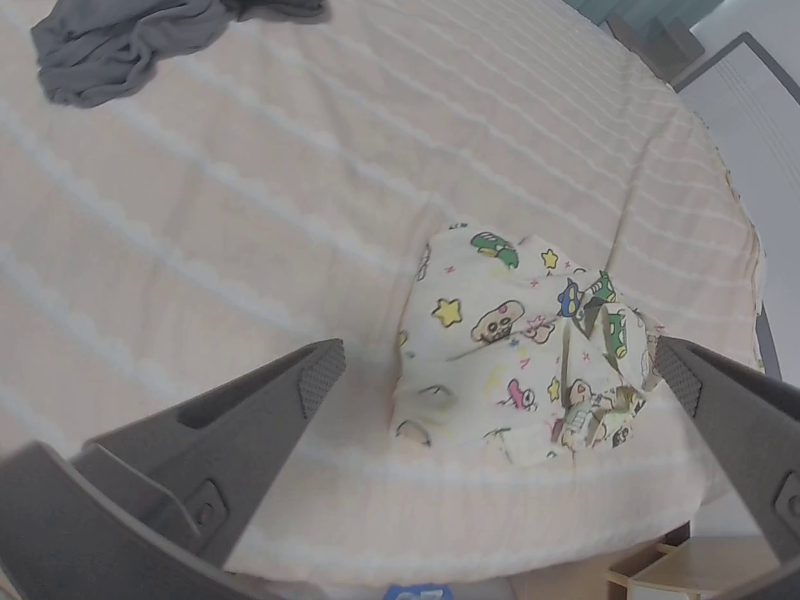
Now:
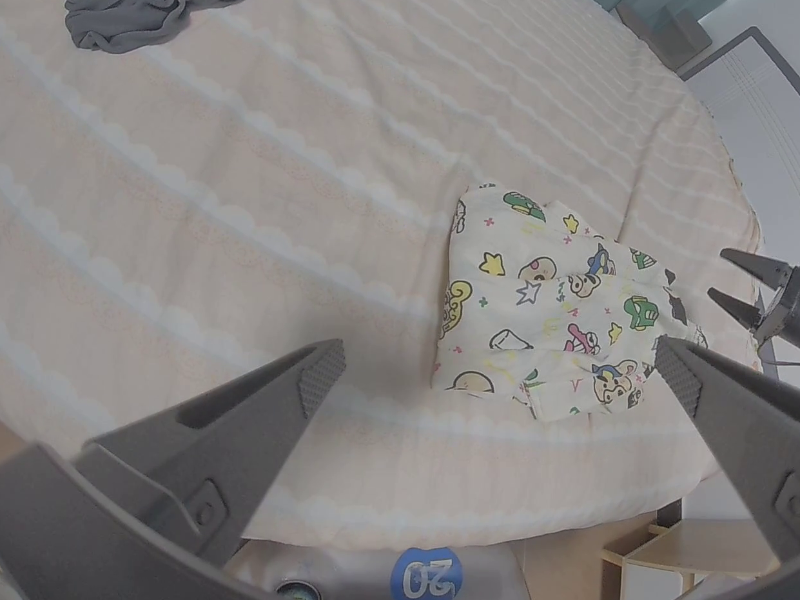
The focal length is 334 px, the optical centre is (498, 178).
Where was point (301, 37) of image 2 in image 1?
[267, 80]
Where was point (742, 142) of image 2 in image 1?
[739, 151]
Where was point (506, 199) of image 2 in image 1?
[474, 241]
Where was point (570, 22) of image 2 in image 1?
[555, 40]
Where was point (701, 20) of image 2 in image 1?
[693, 29]
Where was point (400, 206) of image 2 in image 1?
[366, 252]
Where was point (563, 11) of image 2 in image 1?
[549, 29]
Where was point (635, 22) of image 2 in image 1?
[626, 34]
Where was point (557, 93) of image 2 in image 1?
[540, 117]
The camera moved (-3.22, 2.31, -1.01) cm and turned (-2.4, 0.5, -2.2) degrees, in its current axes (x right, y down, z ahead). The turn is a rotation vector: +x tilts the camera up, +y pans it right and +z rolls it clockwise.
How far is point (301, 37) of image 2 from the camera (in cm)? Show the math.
In image 1: (267, 80)
Lens distortion: too large to triangulate
Estimated depth ≈ 28.9 cm
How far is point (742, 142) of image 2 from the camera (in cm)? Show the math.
In image 1: (739, 151)
Lens distortion: too large to triangulate
Estimated depth ≈ 105.1 cm
